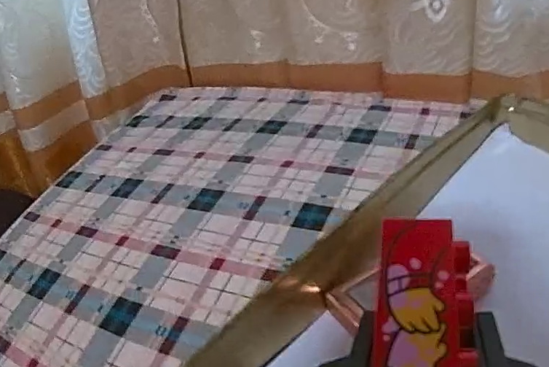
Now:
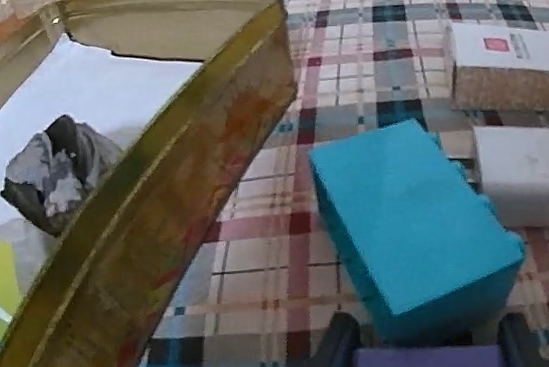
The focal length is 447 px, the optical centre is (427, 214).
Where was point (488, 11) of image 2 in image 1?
out of view
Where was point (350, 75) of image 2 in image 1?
out of view
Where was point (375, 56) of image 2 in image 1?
out of view
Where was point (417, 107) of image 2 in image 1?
out of view
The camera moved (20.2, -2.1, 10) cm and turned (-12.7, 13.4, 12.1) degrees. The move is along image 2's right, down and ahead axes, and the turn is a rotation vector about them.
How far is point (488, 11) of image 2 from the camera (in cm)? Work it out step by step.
Match in image 1: out of view, so can't triangulate
Estimated depth: about 27.2 cm
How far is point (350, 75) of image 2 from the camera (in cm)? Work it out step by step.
Match in image 1: out of view, so can't triangulate
Estimated depth: about 21.6 cm
